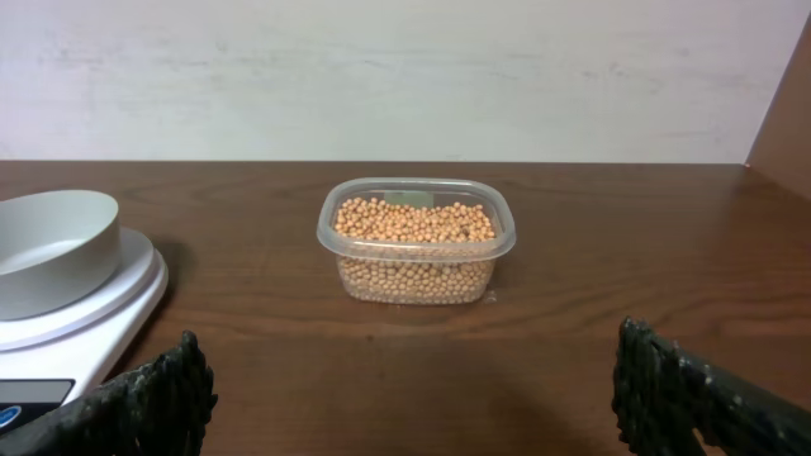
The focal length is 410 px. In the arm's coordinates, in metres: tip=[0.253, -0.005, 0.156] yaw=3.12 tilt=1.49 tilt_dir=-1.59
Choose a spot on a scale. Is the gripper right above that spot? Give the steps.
Scale: pixel (63, 346)
Spot straight below the gripper: below the image
Offset right in the image ≈ -0.233 m
Offset up in the image ≈ 0.139 m
Image right, in the arm's axes = (cos(yaw), sin(yaw)) = (cos(3.12), sin(3.12)) = (-1.000, 0.022)
Image up, in the arm's axes = (-sin(yaw), cos(yaw)) = (-0.022, -1.000)
Move = offset right * image right + offset up * image up = -0.233 * (-1.000, 0.022) + 0.139 * (-0.022, -1.000) = (0.230, -0.144) m
Target = tip + move = (0.253, -0.005) + (0.230, -0.144) = (0.483, -0.149) m
Distance to move = sqrt(0.230^2 + (-0.144)^2) = 0.271 m
Lined up (within 0.02 m)? 0.271 >= 0.02, so no
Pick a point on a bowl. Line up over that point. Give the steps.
Bowl: pixel (52, 267)
Spot straight below the gripper: below the image
Offset right in the image ≈ -0.228 m
Offset up in the image ≈ 0.152 m
Image right, in the arm's axes = (cos(yaw), sin(yaw)) = (cos(3.12), sin(3.12)) = (-1.000, 0.022)
Image up, in the arm's axes = (-sin(yaw), cos(yaw)) = (-0.022, -1.000)
Move = offset right * image right + offset up * image up = -0.228 * (-1.000, 0.022) + 0.152 * (-0.022, -1.000) = (0.225, -0.157) m
Target = tip + move = (0.253, -0.005) + (0.225, -0.157) = (0.478, -0.162) m
Distance to move = sqrt(0.225^2 + (-0.157)^2) = 0.274 m
Lined up before the move (within 0.02 m)? 0.274 >= 0.02, so no
